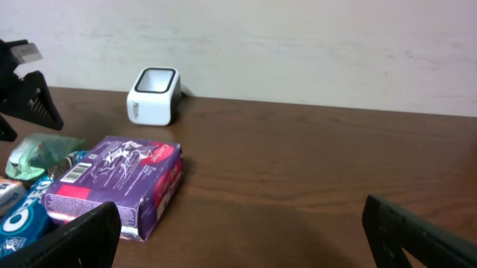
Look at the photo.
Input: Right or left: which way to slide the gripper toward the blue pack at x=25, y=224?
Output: Left.
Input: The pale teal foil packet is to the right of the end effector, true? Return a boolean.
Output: False
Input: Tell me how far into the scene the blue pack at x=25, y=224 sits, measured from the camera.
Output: Around 24.9 cm.
